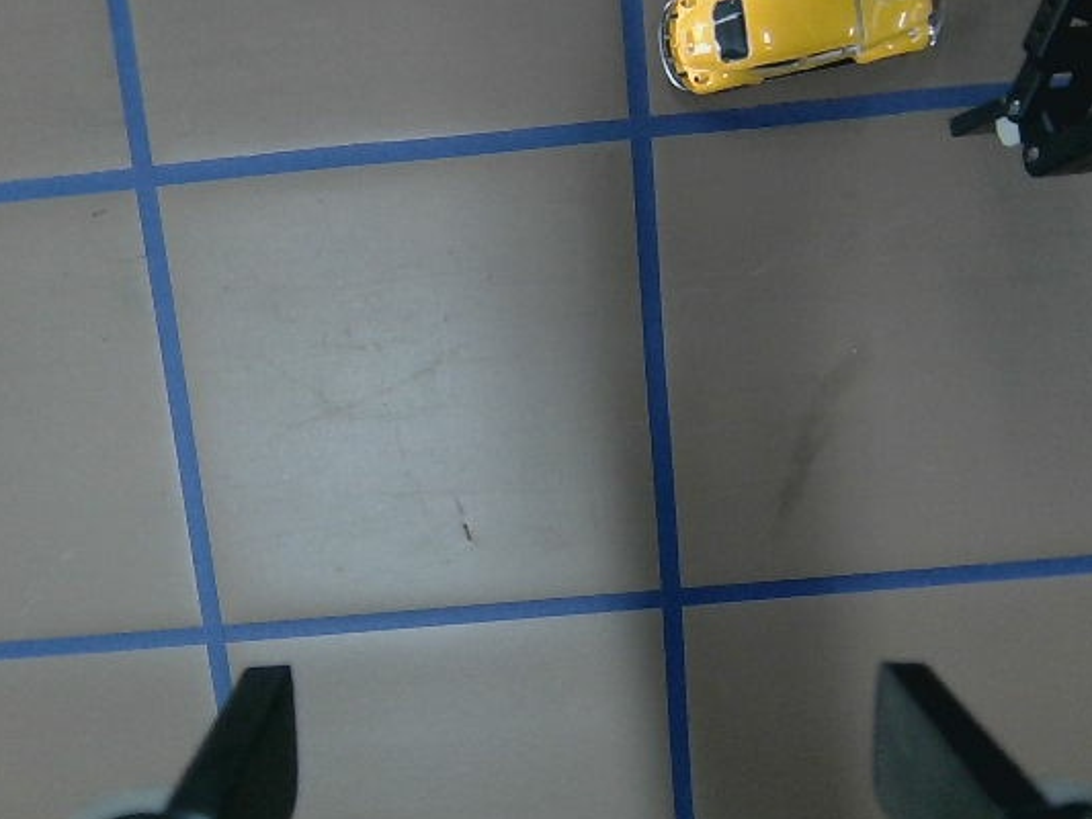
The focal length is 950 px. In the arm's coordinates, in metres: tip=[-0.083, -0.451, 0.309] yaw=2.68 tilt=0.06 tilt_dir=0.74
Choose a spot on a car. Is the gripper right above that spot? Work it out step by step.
Car: pixel (861, 9)
Where the gripper would land: (556, 353)
Gap right in the picture ≈ 0.132 m
Gap up in the picture ≈ 0.158 m
Picture right, in the arm's axes = (cos(yaw), sin(yaw)) = (cos(2.68), sin(2.68)) = (-0.895, 0.445)
Picture up, in the arm's axes = (-sin(yaw), cos(yaw)) = (-0.445, -0.895)
Move = gap right × picture right + gap up × picture up = 0.132 × (-0.895, 0.445) + 0.158 × (-0.445, -0.895) = (-0.188, -0.083) m
New position = tip + move = (-0.083, -0.451) + (-0.188, -0.083) = (-0.271, -0.534) m
Length of the move = √((-0.188)² + (-0.083)²) = 0.206 m
Lined up (within 0.02 m)? 0.206 ≥ 0.02, so no
